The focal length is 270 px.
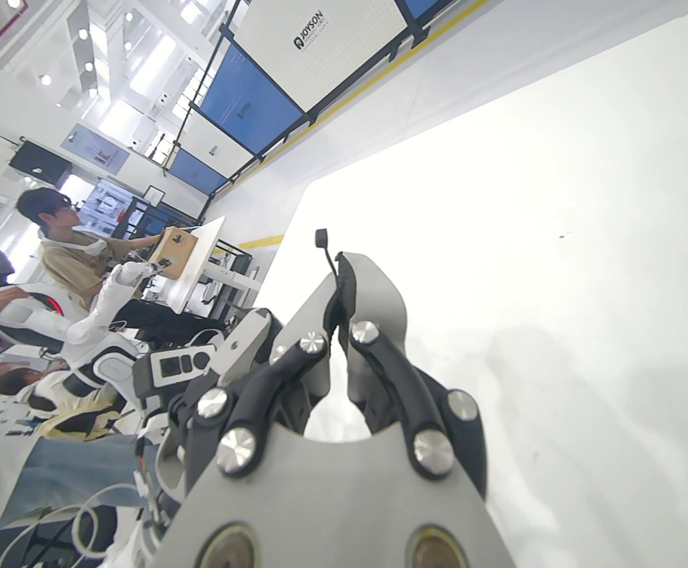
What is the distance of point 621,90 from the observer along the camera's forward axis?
231 millimetres

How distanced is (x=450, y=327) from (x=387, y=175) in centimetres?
29.5

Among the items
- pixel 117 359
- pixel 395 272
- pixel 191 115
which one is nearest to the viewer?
pixel 395 272

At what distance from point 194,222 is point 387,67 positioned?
14.596ft

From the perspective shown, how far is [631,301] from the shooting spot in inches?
7.24

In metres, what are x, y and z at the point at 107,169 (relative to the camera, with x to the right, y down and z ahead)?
(-3.957, -1.945, 4.199)

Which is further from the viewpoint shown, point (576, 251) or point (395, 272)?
point (395, 272)

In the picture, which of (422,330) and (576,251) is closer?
(576,251)

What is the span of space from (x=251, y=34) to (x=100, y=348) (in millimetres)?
2769

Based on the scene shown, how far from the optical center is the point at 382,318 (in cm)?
9.6

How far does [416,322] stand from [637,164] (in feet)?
0.761

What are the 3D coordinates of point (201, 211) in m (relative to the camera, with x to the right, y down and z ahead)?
(-2.818, -1.482, 5.055)

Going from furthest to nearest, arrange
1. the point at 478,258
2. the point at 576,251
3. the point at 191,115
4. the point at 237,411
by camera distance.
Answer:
1. the point at 191,115
2. the point at 478,258
3. the point at 576,251
4. the point at 237,411

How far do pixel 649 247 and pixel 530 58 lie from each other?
1480 mm

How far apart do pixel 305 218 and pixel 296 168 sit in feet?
7.508

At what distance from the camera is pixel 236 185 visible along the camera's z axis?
410.7cm

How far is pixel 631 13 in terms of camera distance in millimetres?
864

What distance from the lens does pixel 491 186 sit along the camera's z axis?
29.4cm

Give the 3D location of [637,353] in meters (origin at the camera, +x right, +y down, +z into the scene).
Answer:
(0.200, 0.047, 0.173)

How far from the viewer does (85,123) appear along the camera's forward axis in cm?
392.2

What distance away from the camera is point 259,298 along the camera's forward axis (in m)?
0.610

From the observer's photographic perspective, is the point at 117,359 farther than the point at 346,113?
No

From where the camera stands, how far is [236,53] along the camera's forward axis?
2419 mm
